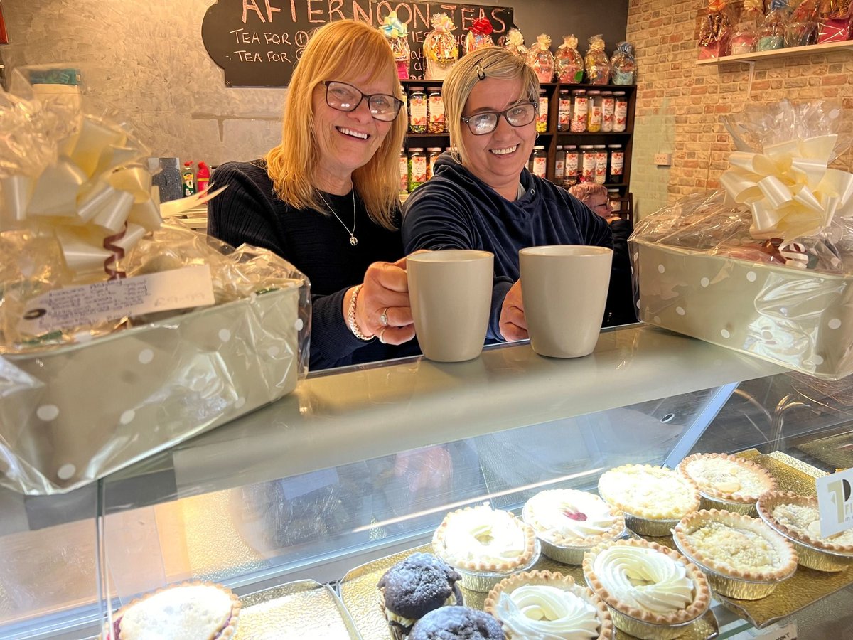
1. The price card @ (119, 299) length in mm? Just the number.
148
2. Is the cream ceramic mug @ (451, 301)'s width under 100 mm? (Y/N)
Y.
3. What's the end-to-end length of the black glasses @ (355, 97) in mm? Just the number.
119
4. What depth does the camera see the price card @ (119, 299) at in mm? Just the number.
611
